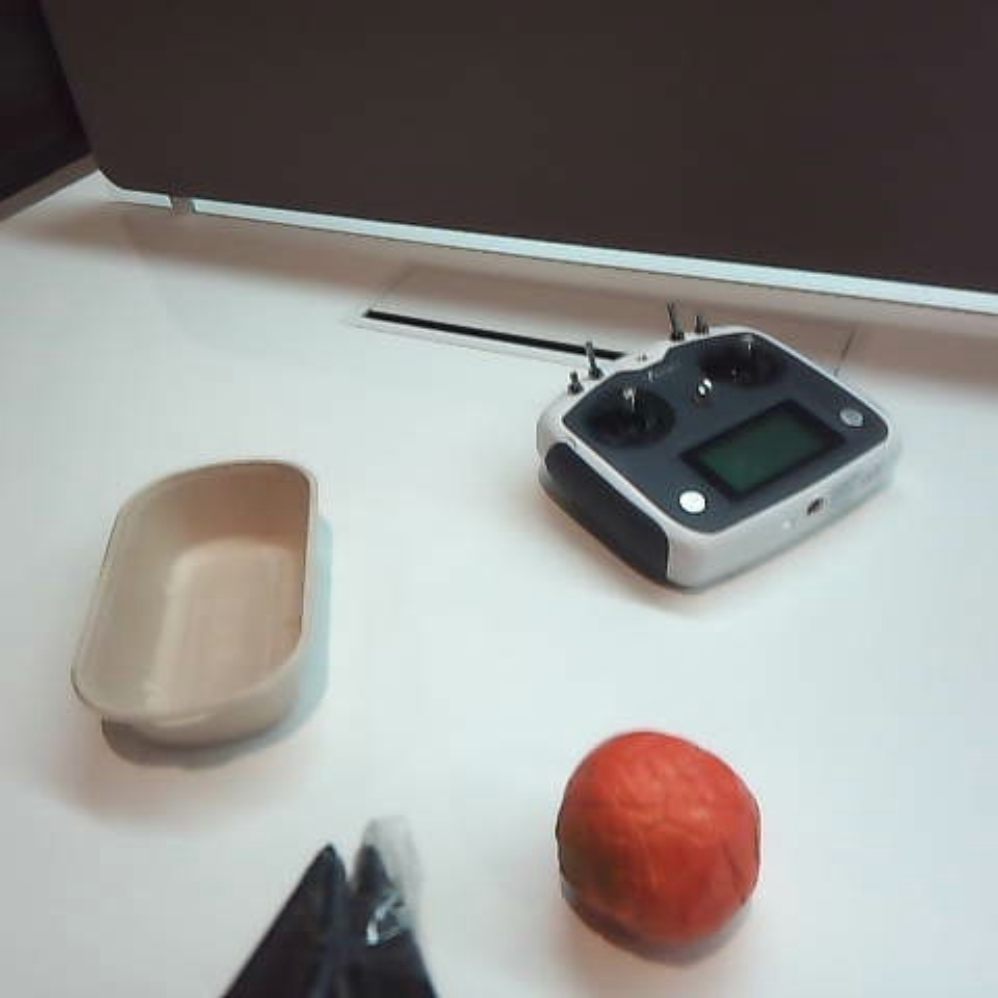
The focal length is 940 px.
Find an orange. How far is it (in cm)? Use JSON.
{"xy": [660, 836], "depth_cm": 33.0}
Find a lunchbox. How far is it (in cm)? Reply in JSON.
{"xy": [192, 606], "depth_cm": 54.1}
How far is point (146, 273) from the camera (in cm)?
91.3
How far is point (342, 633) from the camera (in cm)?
51.3
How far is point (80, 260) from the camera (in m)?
0.954
